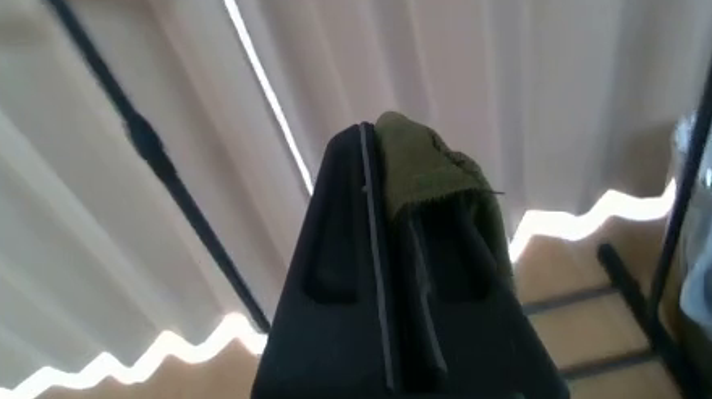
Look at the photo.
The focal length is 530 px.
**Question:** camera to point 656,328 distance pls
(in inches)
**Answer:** approx. 44.5 in

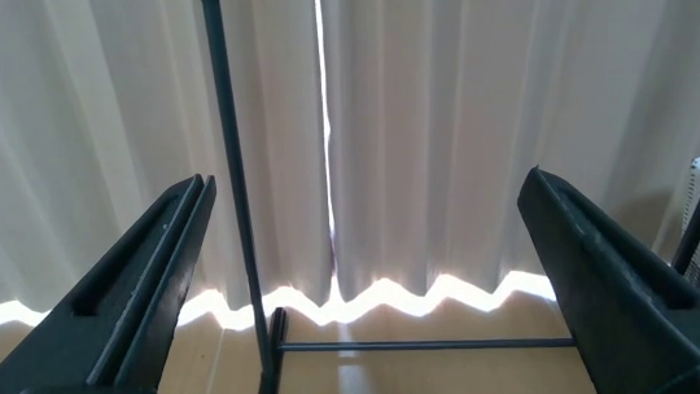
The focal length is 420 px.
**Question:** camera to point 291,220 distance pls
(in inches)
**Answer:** approx. 39.0 in

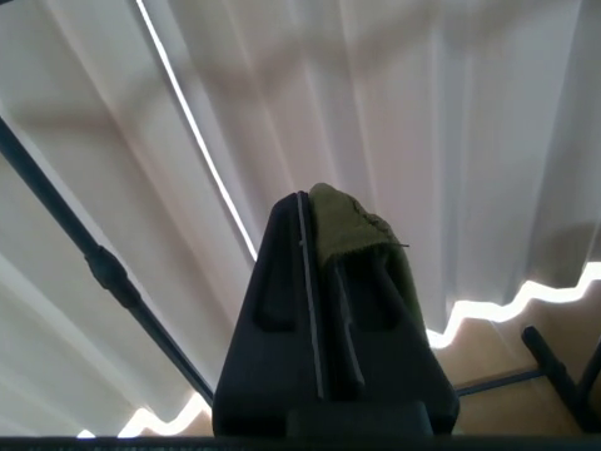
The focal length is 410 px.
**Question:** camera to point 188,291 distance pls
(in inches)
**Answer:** approx. 35.8 in

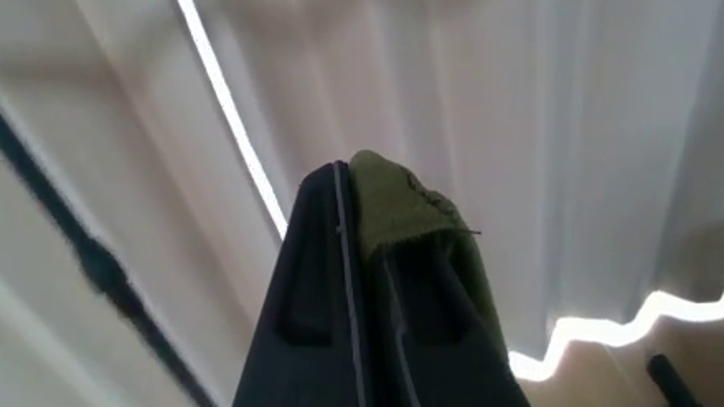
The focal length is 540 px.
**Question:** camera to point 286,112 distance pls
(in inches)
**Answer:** approx. 28.1 in

